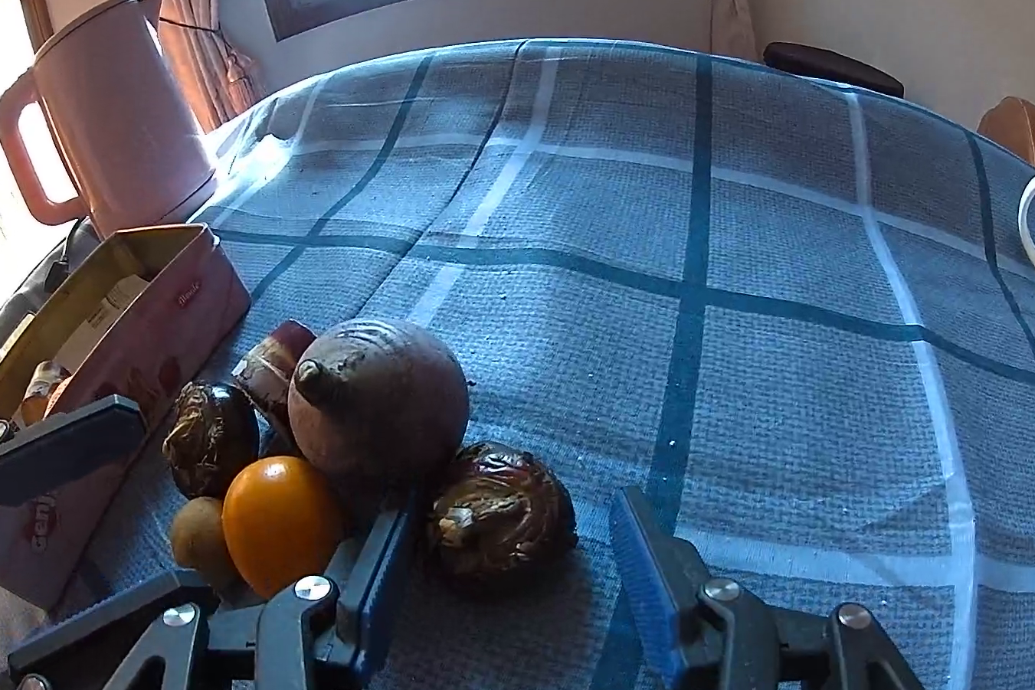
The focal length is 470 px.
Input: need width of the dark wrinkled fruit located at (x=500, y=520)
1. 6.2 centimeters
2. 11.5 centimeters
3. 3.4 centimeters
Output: 3. 3.4 centimeters
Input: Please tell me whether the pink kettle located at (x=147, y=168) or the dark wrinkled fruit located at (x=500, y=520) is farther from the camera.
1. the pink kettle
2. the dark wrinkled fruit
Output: 1. the pink kettle
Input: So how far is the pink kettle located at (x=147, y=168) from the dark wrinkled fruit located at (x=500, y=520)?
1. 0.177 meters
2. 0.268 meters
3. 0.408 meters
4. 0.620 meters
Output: 3. 0.408 meters
